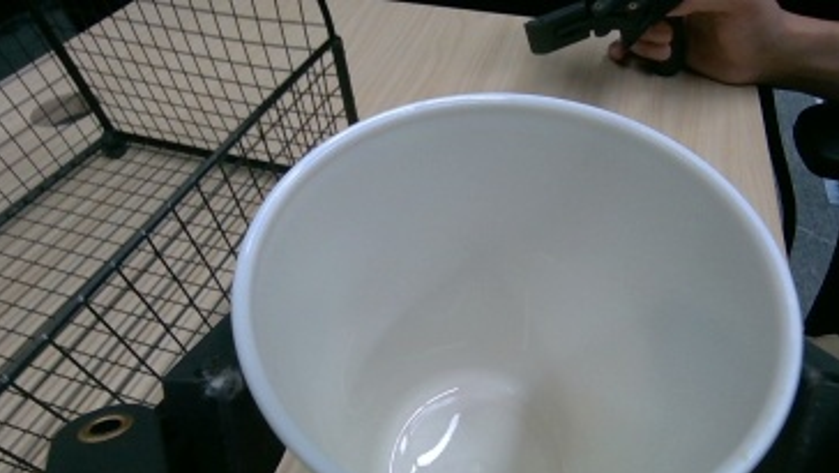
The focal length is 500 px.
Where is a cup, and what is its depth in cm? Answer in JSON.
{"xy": [519, 324], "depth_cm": 11.0}
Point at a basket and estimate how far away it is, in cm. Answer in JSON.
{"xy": [102, 208], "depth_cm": 31.1}
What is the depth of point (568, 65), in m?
0.418
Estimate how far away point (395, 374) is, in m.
0.112
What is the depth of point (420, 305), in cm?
10.3
